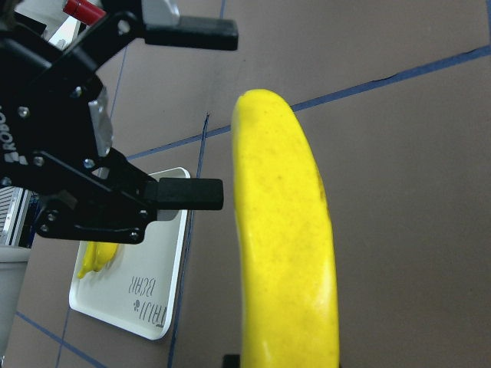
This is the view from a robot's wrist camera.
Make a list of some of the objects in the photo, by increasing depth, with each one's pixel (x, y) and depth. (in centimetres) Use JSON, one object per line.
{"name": "yellow banana", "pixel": [284, 224], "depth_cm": 11.9}
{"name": "white plastic tray", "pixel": [135, 291], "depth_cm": 60.3}
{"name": "yellow banana", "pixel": [97, 254], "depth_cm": 68.4}

